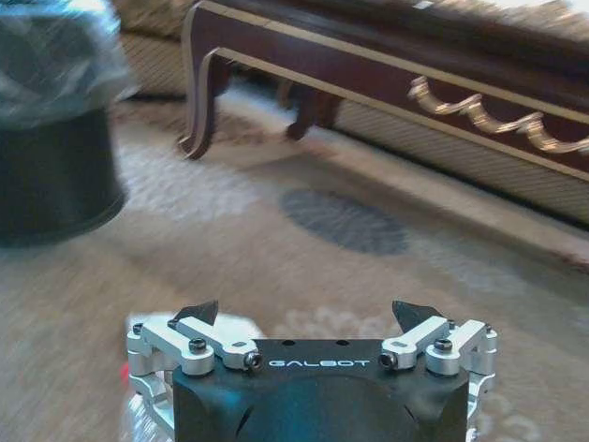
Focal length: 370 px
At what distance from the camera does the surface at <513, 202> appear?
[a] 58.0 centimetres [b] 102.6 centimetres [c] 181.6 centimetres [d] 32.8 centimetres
c

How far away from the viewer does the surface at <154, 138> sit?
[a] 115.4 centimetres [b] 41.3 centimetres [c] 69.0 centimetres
a

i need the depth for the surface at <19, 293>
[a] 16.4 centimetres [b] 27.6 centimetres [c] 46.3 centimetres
c

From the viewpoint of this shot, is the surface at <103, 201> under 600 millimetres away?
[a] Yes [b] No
a

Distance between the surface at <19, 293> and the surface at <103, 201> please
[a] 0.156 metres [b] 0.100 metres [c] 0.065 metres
a

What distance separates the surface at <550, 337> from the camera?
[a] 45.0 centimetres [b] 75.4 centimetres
b

